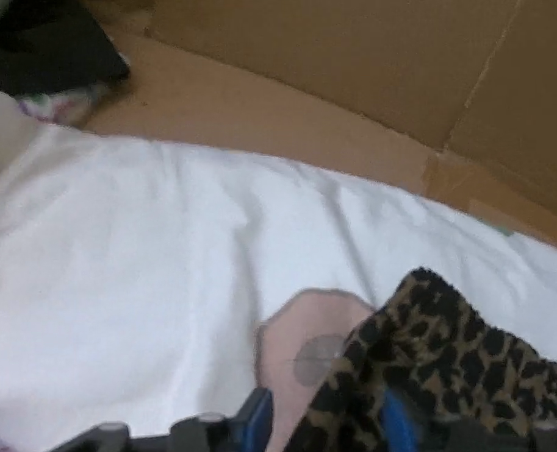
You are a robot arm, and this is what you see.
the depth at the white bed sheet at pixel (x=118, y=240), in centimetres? 23.5 cm
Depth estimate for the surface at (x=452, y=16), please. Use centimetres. 27.8 cm
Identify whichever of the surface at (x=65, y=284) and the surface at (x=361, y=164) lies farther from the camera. The surface at (x=361, y=164)
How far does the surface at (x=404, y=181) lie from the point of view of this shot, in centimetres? 32.8 cm
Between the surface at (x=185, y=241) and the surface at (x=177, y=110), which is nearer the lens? The surface at (x=185, y=241)
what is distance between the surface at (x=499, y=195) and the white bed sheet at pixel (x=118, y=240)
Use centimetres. 28.9 cm
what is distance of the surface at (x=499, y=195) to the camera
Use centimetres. 33.9 cm
